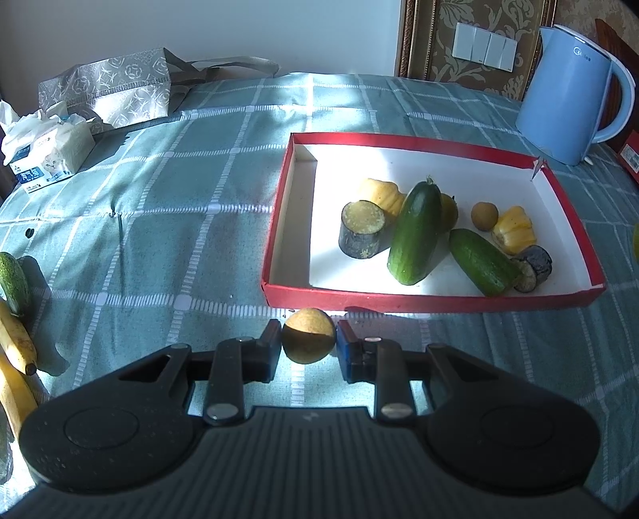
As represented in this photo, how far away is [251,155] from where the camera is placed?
328 millimetres

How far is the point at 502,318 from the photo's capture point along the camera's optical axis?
0.660 ft

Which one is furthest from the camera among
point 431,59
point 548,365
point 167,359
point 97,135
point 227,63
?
point 431,59

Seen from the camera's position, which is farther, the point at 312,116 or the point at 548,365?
the point at 312,116

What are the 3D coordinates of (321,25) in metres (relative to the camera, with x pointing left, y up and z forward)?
(-0.025, 0.484, 0.496)

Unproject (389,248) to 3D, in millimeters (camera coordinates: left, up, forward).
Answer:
(-66, 4, 241)

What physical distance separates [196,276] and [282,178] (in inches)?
4.32

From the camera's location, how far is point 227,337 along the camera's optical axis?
7.74 inches

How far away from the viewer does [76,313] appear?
0.665 feet

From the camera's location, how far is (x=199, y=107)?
1.359ft

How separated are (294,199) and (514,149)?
354mm

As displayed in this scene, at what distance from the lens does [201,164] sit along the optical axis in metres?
0.323

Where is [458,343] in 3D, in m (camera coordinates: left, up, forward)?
(-0.109, -0.067, 0.193)

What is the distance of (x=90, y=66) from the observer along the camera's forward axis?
0.311 meters

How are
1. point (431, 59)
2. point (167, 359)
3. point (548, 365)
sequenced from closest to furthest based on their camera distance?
point (167, 359) < point (548, 365) < point (431, 59)

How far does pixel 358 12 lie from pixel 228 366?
674 mm

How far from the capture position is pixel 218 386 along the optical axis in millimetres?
70

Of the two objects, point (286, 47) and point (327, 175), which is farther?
point (286, 47)

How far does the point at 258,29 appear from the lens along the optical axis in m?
0.504

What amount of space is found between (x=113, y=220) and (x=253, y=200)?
15.9 centimetres

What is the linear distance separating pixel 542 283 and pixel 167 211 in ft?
1.183

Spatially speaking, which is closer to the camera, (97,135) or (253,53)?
(97,135)
